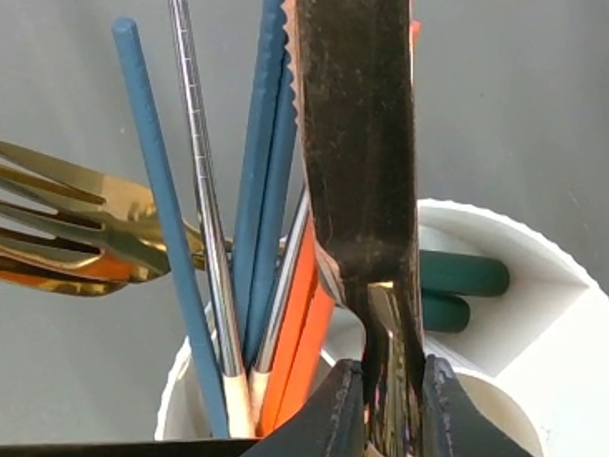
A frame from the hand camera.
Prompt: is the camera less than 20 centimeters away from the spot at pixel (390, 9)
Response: Yes.

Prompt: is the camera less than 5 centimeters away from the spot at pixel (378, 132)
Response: No.

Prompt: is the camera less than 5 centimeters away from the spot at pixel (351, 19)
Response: No.

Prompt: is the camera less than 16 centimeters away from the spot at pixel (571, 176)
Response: No.

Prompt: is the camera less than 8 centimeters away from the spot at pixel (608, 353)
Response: No.

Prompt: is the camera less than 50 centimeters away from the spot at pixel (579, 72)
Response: Yes.

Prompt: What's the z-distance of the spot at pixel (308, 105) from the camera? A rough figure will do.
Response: 11 centimeters.

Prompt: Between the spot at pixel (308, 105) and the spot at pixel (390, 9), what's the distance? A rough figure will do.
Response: 2 centimeters.

